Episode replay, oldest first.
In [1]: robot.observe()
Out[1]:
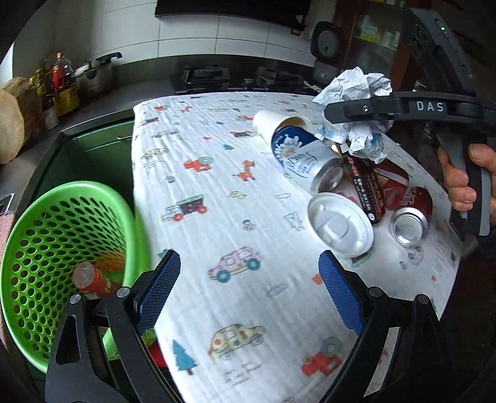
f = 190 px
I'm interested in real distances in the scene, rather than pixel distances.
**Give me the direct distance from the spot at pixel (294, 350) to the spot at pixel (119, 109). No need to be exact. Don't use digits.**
Seventy-one centimetres

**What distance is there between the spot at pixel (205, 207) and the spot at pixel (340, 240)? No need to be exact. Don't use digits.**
Seventeen centimetres

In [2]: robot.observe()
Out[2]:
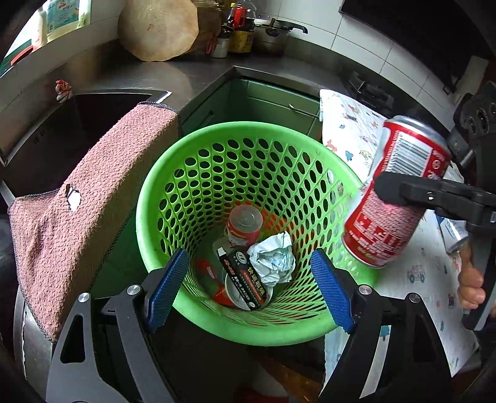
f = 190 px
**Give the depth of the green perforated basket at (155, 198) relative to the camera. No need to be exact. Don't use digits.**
Seventeen centimetres

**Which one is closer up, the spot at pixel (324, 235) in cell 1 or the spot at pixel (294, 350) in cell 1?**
The spot at pixel (294, 350) in cell 1

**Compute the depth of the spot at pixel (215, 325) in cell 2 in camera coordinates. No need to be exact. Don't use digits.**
Eleven centimetres

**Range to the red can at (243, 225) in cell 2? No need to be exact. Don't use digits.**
Thirty-one centimetres

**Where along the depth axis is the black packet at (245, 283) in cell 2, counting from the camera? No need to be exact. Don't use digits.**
Thirty centimetres

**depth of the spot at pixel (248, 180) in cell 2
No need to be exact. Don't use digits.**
Thirty-three centimetres

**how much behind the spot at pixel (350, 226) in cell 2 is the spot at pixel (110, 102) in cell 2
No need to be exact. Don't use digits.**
Twenty-one centimetres

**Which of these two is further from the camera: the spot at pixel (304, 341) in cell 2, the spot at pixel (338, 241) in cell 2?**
The spot at pixel (338, 241) in cell 2

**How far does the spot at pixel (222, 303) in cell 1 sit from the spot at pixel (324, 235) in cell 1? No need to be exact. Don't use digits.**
Fourteen centimetres

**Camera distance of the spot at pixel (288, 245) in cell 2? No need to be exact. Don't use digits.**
Thirty centimetres

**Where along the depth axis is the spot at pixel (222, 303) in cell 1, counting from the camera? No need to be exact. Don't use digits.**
Fifteen centimetres

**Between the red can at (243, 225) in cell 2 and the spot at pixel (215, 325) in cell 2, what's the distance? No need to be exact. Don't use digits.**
Twenty centimetres

